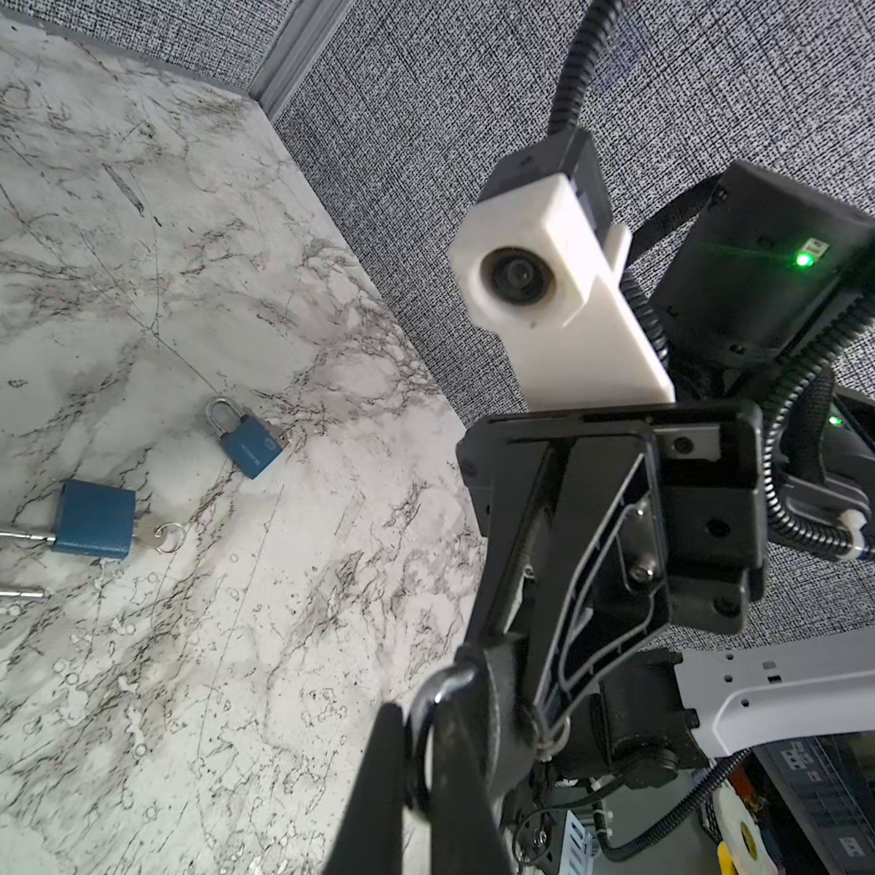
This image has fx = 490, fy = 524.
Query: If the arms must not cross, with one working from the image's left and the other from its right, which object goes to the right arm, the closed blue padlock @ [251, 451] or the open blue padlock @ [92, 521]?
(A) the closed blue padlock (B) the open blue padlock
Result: A
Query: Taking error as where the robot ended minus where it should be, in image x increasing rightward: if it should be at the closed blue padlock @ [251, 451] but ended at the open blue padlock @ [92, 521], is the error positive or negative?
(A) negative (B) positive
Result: A
